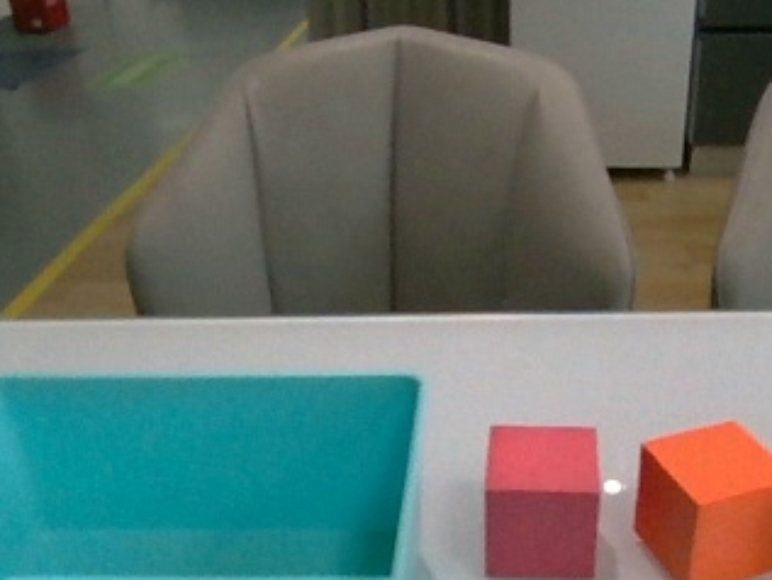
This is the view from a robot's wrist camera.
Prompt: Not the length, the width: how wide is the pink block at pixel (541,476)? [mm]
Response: Roughly 56 millimetres

